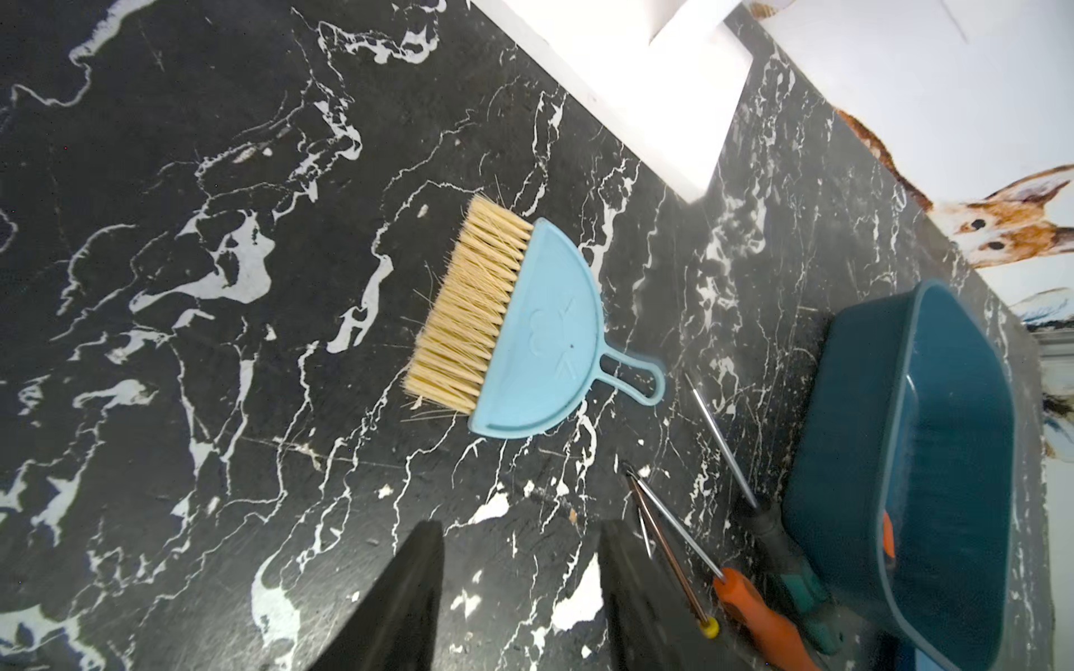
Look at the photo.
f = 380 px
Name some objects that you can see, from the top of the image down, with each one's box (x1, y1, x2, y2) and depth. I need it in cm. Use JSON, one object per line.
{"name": "light blue brush", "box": [404, 196, 665, 438], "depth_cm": 20.7}
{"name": "teal plastic bin", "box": [783, 281, 1014, 671], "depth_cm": 33.8}
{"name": "dark green handle screwdriver", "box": [686, 375, 844, 655], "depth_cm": 24.3}
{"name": "orange handle screwdriver", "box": [713, 568, 819, 671], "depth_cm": 23.5}

